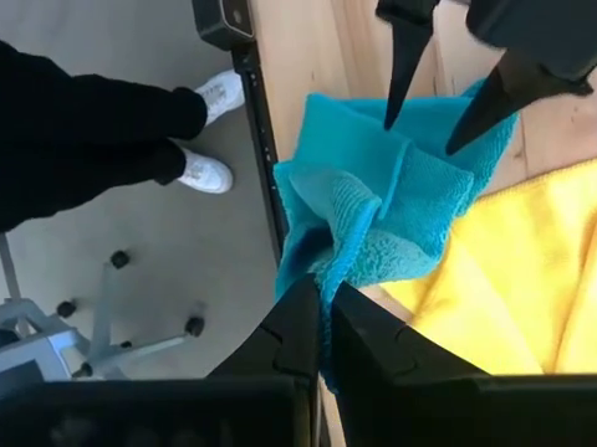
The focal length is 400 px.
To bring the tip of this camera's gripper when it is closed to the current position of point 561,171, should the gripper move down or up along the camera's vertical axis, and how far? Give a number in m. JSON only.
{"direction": "up", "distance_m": 0.053}

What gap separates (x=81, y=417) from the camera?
34mm

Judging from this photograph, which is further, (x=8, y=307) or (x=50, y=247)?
(x=50, y=247)

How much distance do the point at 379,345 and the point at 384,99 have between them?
271 mm

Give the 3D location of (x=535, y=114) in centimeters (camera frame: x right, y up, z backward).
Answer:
(16.2, 7.4, -27.7)

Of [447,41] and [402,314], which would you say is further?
[402,314]

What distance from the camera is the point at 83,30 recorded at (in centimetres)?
141.2

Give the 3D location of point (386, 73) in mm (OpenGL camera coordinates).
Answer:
(66, 113, -307)

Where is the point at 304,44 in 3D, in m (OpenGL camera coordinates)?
(0.004, 0.144, -0.325)

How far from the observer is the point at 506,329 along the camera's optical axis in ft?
0.95

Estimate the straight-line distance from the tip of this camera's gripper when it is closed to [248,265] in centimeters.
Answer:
120.6

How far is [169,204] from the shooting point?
1.37m

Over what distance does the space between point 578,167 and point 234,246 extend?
3.649 feet

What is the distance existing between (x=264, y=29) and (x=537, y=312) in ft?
1.00

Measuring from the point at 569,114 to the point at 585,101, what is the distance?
0.039ft

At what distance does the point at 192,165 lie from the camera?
44.91 inches

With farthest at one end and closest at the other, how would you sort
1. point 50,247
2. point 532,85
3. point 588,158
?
point 50,247 > point 588,158 > point 532,85

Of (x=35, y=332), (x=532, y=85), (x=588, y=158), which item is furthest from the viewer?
(x=35, y=332)

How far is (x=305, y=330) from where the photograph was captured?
7.3cm

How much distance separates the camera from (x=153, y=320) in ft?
4.78

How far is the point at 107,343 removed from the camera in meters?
1.42

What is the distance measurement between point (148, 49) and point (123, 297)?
2.897 feet

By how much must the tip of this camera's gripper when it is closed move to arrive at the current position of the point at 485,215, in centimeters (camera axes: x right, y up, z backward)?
(12.7, 2.4, -18.5)

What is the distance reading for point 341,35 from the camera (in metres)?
0.31

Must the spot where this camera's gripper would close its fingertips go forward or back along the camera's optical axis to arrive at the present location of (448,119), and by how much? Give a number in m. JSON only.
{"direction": "forward", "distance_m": 0.182}

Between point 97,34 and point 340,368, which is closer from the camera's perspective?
point 340,368

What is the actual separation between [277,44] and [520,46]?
0.23 m
